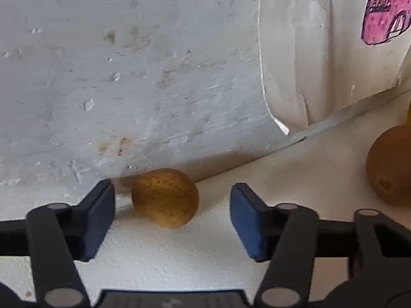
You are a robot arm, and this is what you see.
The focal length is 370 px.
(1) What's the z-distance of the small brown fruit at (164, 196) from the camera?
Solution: Roughly 153 millimeters.
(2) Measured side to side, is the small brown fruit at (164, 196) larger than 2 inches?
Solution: no
